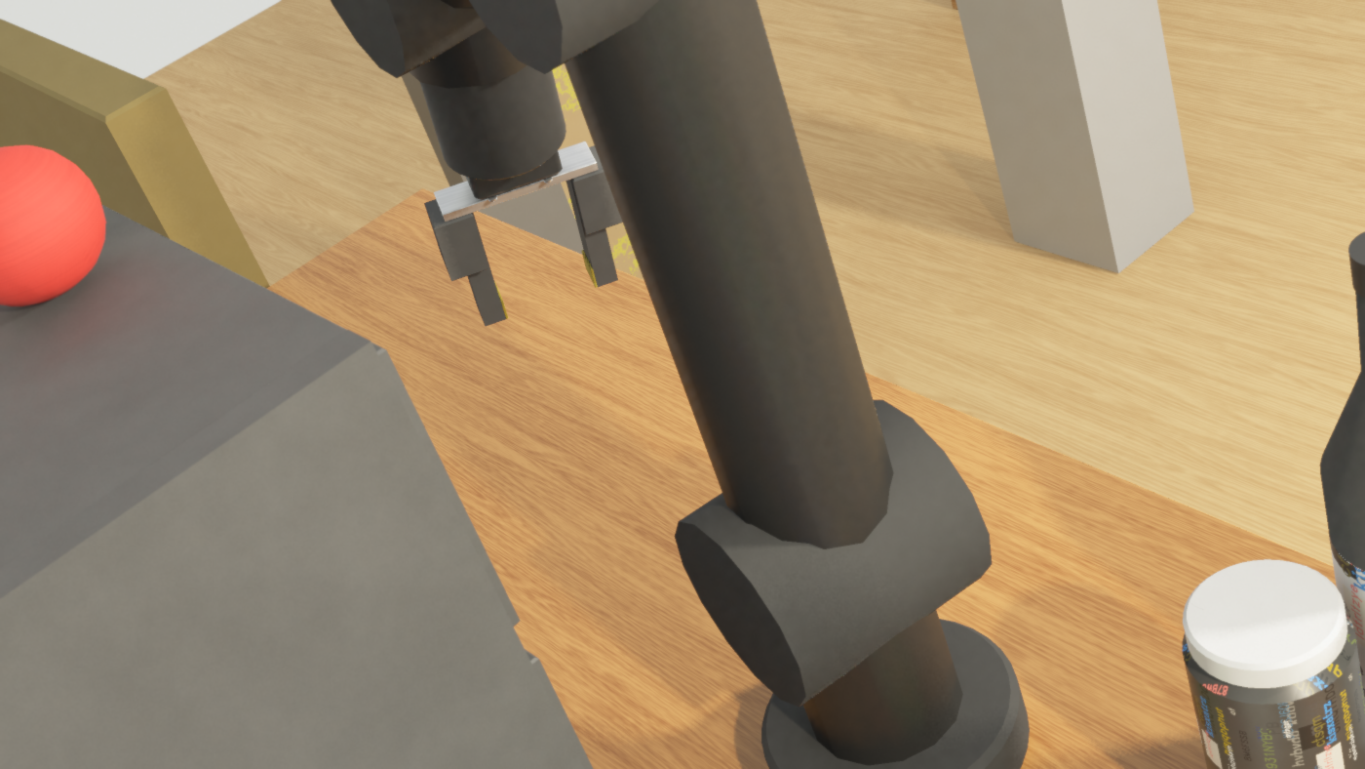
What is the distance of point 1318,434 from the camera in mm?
2321

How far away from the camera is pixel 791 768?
963 mm

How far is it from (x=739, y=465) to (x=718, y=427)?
2.3cm

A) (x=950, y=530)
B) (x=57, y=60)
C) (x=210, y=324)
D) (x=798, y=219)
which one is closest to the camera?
(x=210, y=324)

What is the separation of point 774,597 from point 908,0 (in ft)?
10.149

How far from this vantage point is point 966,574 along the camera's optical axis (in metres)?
0.898

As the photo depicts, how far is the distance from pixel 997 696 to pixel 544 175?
1.276 feet

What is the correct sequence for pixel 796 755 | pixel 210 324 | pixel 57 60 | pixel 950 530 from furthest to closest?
1. pixel 57 60
2. pixel 796 755
3. pixel 950 530
4. pixel 210 324

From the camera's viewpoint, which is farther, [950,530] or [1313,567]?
[1313,567]

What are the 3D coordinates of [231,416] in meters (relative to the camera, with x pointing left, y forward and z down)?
(0.142, 0.566, 0.010)

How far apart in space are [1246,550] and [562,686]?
42.2 centimetres

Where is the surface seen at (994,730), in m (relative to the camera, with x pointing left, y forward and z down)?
(-0.163, 0.941, 0.181)

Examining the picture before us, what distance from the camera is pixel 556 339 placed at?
146.9 centimetres

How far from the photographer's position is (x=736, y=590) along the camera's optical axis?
0.878m

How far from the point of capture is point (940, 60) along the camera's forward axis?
11.509 feet

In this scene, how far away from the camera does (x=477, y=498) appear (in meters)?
1.321

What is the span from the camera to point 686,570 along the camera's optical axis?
941mm

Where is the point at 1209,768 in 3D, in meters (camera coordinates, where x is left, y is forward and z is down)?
(-0.250, 0.849, 0.182)

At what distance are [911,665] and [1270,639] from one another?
194 mm

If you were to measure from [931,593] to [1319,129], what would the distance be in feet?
7.414

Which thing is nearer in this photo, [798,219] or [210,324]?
[210,324]

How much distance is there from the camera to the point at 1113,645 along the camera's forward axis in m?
1.010

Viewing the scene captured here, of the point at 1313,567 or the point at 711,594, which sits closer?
the point at 711,594
